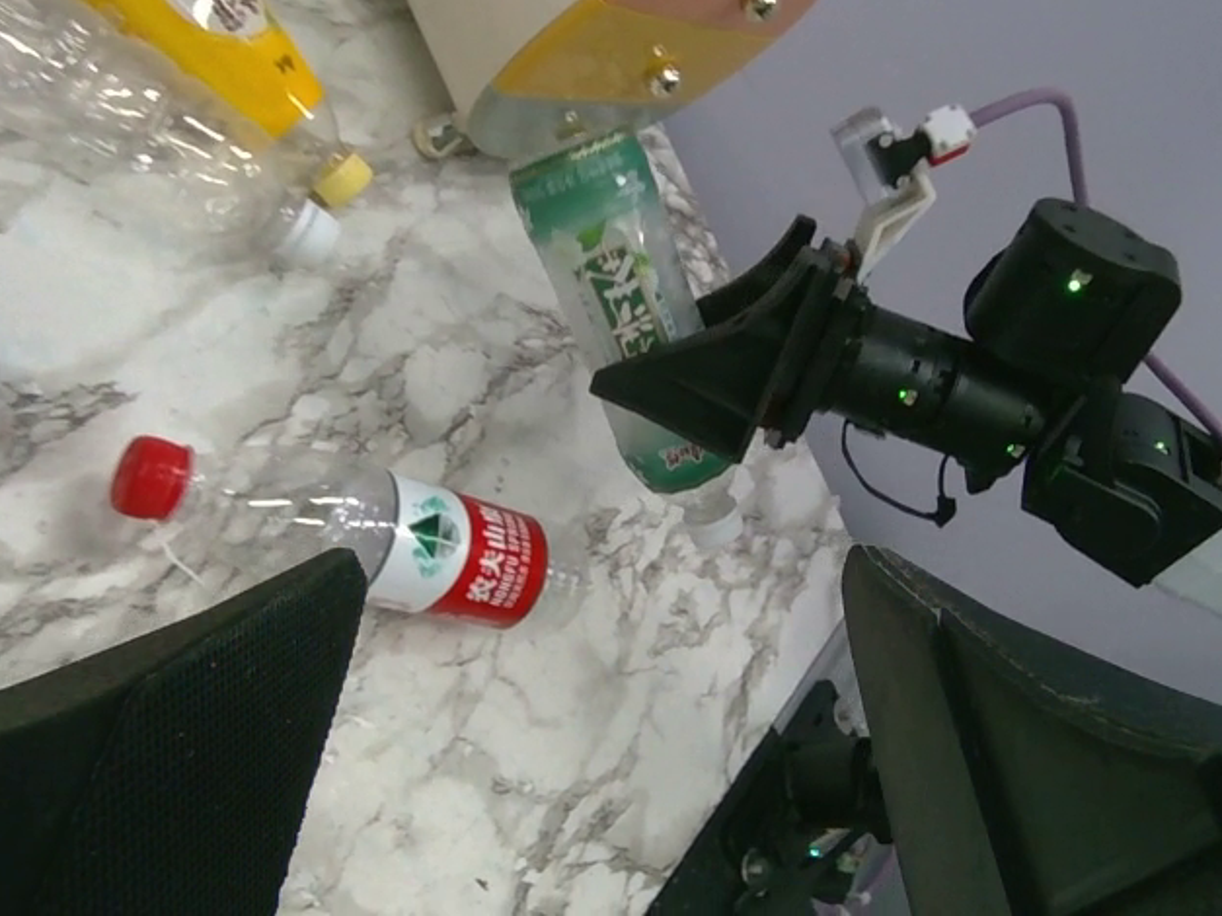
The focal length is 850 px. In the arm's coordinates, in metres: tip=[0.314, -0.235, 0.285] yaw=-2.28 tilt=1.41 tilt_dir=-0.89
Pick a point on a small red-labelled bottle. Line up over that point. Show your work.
Small red-labelled bottle: pixel (464, 560)
Going straight down, the gripper lands at: (82, 726)
Error right in the picture ≈ 0.123 m
Error up in the picture ≈ 0.083 m
Picture right, in the arm's axes = (cos(yaw), sin(yaw)) = (cos(-2.28), sin(-2.28)) = (-0.651, -0.759)
Picture up, in the arm's axes = (-sin(yaw), cos(yaw)) = (0.759, -0.651)
Move = error right * picture right + error up * picture up = 0.123 * (-0.651, -0.759) + 0.083 * (0.759, -0.651) = (-0.017, -0.147) m
Goal = tip + move = (0.314, -0.235) + (-0.017, -0.147) = (0.297, -0.382) m
Distance to move = sqrt((-0.017)^2 + (-0.147)^2) = 0.148 m
Lined up before the move (within 0.02 m)? 0.148 >= 0.02, so no
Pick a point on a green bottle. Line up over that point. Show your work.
Green bottle: pixel (583, 193)
Going straight down, the gripper lands at: (82, 726)
Error right in the picture ≈ 0.090 m
Error up in the picture ≈ 0.216 m
Picture right, in the arm's axes = (cos(yaw), sin(yaw)) = (cos(-2.28), sin(-2.28)) = (-0.651, -0.759)
Picture up, in the arm's axes = (-sin(yaw), cos(yaw)) = (0.759, -0.651)
Move = error right * picture right + error up * picture up = 0.090 * (-0.651, -0.759) + 0.216 * (0.759, -0.651) = (0.105, -0.209) m
Goal = tip + move = (0.314, -0.235) + (0.105, -0.209) = (0.419, -0.444) m
Distance to move = sqrt(0.105^2 + (-0.209)^2) = 0.234 m
Lined up before the move (within 0.02 m)? 0.234 >= 0.02, so no
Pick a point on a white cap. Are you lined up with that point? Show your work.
White cap: pixel (303, 248)
Going straight down, the gripper lands at: (82, 726)
Error right in the picture ≈ 0.026 m
Error up in the picture ≈ 0.220 m
Picture right, in the arm's axes = (cos(yaw), sin(yaw)) = (cos(-2.28), sin(-2.28)) = (-0.651, -0.759)
Picture up, in the arm's axes = (-sin(yaw), cos(yaw)) = (0.759, -0.651)
Move = error right * picture right + error up * picture up = 0.026 * (-0.651, -0.759) + 0.220 * (0.759, -0.651) = (0.150, -0.163) m
Goal = tip + move = (0.314, -0.235) + (0.150, -0.163) = (0.464, -0.398) m
Distance to move = sqrt(0.150^2 + (-0.163)^2) = 0.222 m
Lined up (within 0.02 m)? 0.222 >= 0.02, so no
